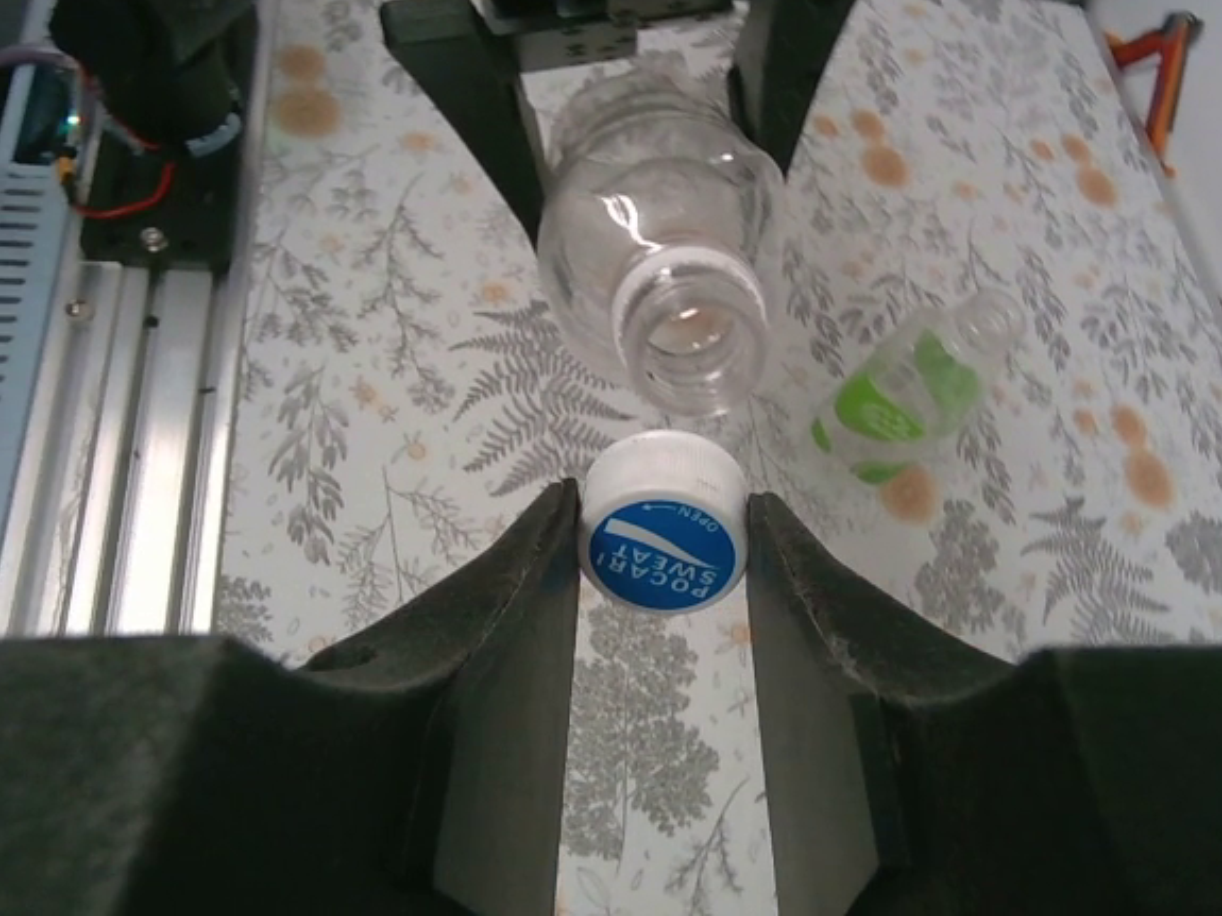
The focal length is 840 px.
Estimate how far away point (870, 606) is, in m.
0.09
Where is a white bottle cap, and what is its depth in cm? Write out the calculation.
Pixel: (664, 496)
Edges: (663, 432), (663, 613)
Apparent size = 613 - 432 = 181 px
Actual size: about 3.2 cm
Depth = focal length * actual size / apparent size = 840 * 3.2 / 181 = 14.9 cm
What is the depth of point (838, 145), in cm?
63.2
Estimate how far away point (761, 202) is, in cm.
20.2
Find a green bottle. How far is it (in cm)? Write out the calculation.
Pixel: (923, 379)
Edges: (883, 343), (966, 419)
Apparent size = sqrt((966 - 883)^2 + (419 - 343)^2) = 113 px
Actual size: about 5.6 cm
Depth = focal length * actual size / apparent size = 840 * 5.6 / 113 = 41.6 cm
